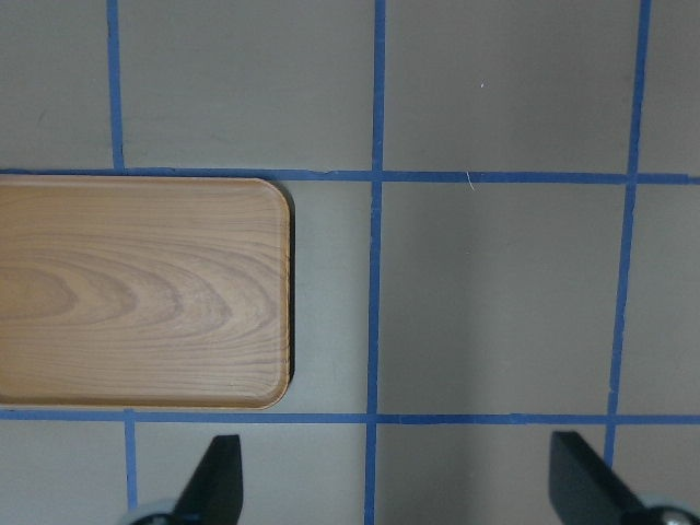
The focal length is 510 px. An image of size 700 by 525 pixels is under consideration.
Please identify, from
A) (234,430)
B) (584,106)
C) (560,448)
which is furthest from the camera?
(234,430)

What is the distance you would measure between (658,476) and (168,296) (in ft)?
1.729

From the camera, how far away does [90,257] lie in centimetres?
48.6

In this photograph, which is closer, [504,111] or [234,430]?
[504,111]

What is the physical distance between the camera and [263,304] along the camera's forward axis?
49.2cm

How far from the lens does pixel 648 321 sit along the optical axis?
499mm

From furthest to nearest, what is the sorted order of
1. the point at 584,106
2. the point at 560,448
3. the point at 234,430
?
the point at 234,430, the point at 584,106, the point at 560,448

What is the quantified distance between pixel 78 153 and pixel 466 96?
36.7 centimetres

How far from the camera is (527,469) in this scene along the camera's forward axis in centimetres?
51.7

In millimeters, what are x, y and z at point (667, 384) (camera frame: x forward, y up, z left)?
(507, -120, -315)

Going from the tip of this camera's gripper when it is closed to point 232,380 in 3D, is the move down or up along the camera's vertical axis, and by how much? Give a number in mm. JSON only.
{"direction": "down", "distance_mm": 57}

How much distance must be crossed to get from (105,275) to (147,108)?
16.3cm

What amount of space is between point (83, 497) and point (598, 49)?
668 mm

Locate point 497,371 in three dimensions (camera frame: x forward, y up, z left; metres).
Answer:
(0.504, -0.106, -0.143)

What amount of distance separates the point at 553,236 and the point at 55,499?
22.31 inches

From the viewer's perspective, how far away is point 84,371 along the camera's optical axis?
1.640 feet

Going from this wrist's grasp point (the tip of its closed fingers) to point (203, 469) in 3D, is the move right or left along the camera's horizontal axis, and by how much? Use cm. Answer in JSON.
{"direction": "left", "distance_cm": 4.9}

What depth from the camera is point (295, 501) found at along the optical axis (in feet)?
1.705

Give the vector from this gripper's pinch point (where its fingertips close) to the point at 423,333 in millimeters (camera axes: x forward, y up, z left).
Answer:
(339, -10, -57)

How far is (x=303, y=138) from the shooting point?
476 mm

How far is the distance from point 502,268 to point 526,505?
249 millimetres

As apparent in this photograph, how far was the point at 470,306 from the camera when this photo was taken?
19.52 inches

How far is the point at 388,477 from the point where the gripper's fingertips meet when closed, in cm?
39.2

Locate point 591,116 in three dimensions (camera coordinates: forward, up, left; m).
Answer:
(0.475, 0.139, -0.223)

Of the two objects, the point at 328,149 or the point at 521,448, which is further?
the point at 521,448

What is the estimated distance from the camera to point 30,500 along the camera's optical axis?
0.518 m
